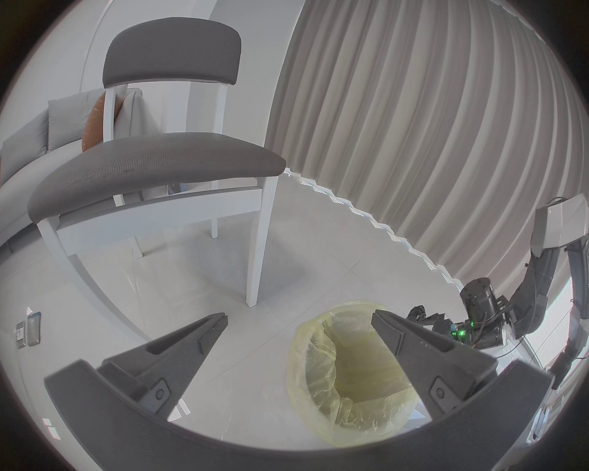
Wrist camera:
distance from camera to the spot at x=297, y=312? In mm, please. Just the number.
500
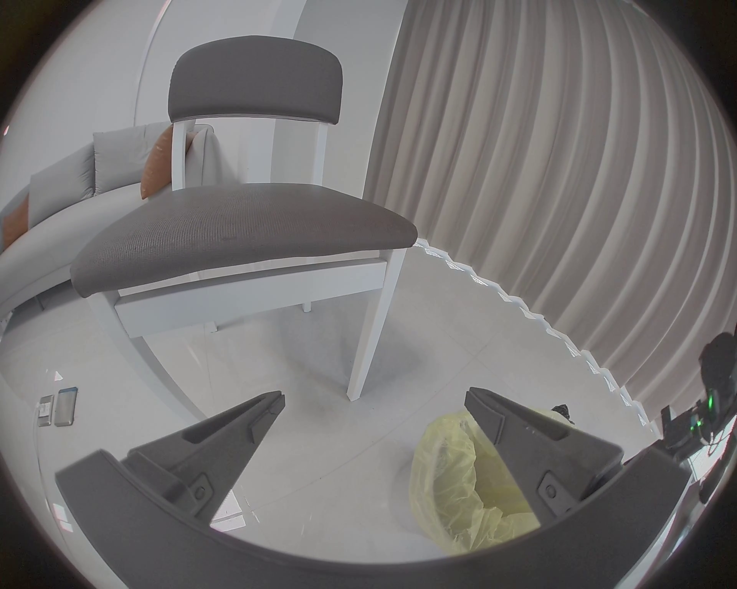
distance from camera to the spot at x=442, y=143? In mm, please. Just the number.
1196
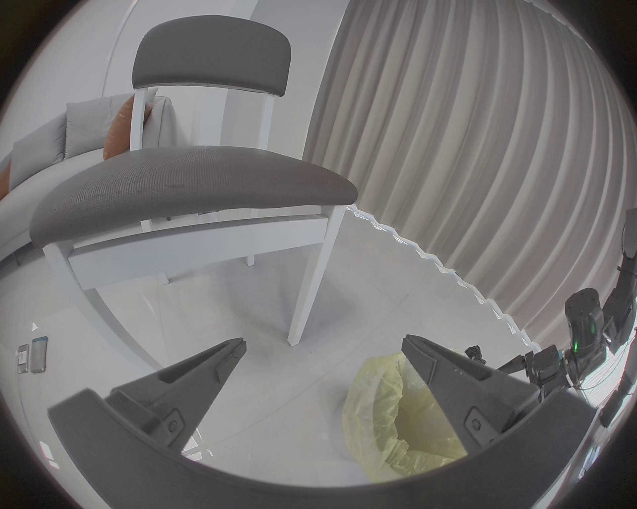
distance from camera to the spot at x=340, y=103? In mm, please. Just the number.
1366
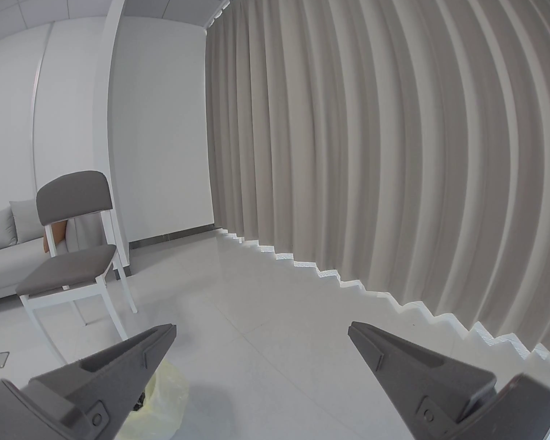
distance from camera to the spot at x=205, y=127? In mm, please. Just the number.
2189
